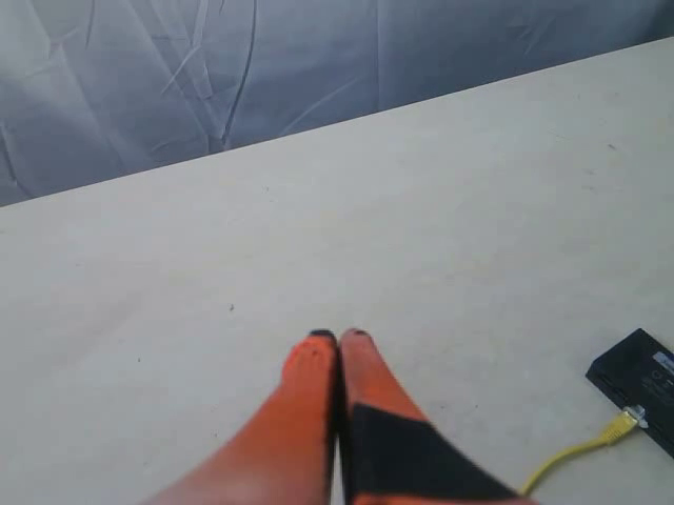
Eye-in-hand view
Find the distance between point (144, 55) and the box at (642, 384). I need it in cm. No need to be exact.
Answer:
65
Which is the closer of the two, point (79, 92) or the box at (642, 384)?
Answer:
box at (642, 384)
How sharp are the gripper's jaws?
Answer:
Blurry and out of focus.
Depth to point (131, 243), please. I need it in cm. No need to be exact.
Answer:
53
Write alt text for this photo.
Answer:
An orange and black gripper reaches over a pale surface toward a black device with a yellow cord.
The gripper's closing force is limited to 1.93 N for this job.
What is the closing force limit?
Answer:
The closing force limit is 1.93 N.
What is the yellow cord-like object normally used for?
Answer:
It looks like a cable, which is normally used to carry data or power between devices.
